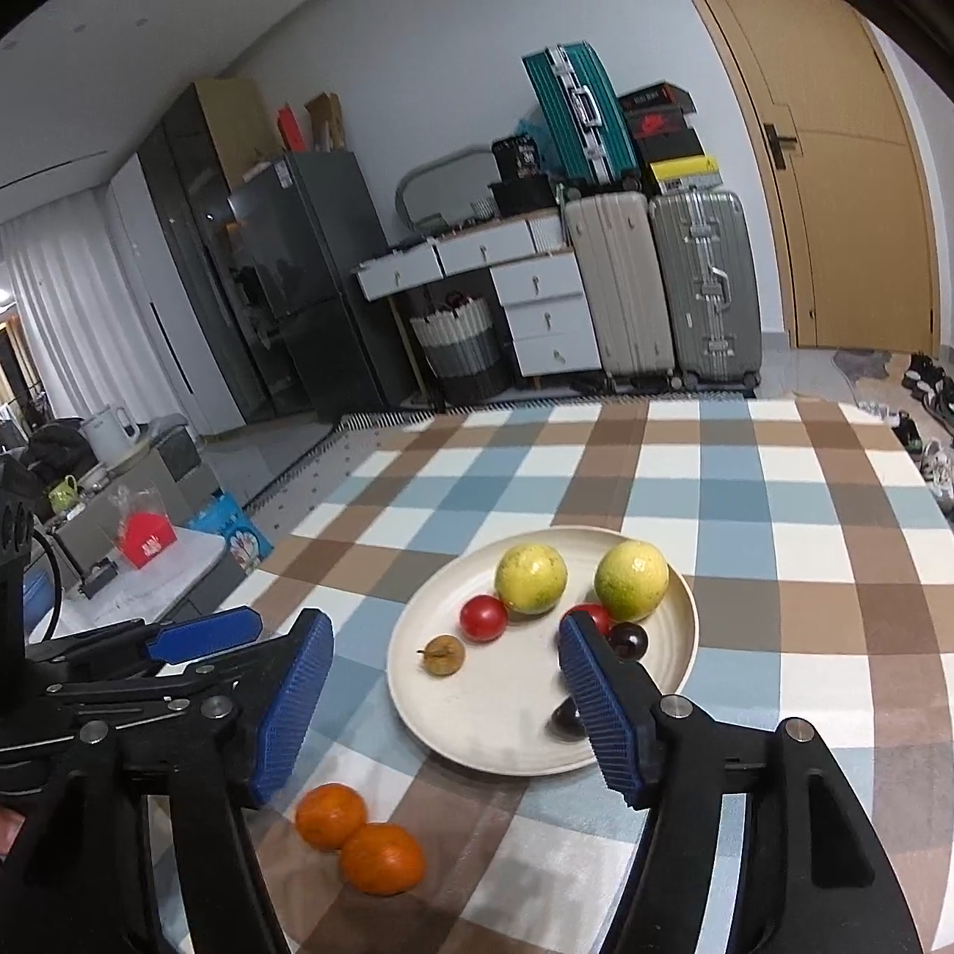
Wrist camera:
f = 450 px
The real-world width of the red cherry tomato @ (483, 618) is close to 3.2 cm.
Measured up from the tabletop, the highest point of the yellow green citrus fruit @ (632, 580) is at 5.3 cm.
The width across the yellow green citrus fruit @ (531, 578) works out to 4.7 cm.
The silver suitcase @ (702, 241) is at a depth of 113.4 cm.
